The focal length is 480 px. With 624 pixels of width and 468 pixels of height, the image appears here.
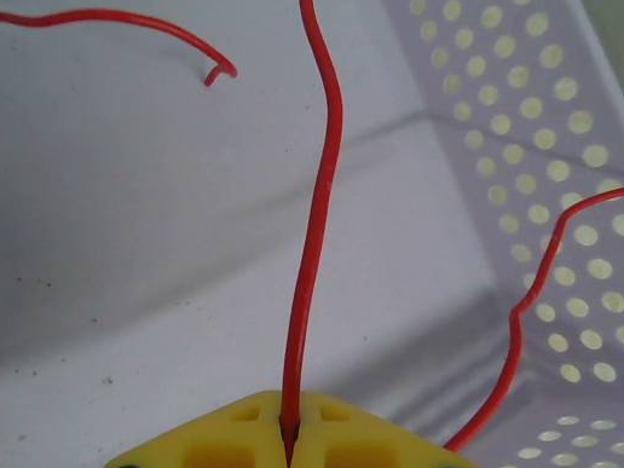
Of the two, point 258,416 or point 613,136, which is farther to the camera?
point 613,136

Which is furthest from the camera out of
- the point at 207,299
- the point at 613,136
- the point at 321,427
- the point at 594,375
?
the point at 594,375

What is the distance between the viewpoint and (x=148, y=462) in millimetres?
64

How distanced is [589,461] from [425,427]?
0.195ft

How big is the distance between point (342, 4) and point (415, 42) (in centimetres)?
4.2

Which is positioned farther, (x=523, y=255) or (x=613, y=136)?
(x=523, y=255)

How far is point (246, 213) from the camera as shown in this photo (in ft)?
0.61

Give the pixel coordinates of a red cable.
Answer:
(312, 227)

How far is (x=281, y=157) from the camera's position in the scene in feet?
0.66

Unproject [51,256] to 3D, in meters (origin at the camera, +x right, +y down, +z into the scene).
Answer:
(-0.083, 0.007, 0.146)

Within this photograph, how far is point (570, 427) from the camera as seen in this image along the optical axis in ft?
0.66

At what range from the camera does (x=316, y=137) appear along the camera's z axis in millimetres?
212

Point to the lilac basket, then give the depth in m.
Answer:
(512, 131), 0.219 m

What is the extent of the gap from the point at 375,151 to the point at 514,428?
139mm

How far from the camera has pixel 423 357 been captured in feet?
0.69

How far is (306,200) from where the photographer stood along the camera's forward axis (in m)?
0.20

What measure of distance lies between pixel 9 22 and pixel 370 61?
0.16 meters

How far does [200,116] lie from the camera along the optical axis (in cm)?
18.6

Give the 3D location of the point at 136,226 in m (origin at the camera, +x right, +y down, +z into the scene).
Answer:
(-0.061, -0.003, 0.162)
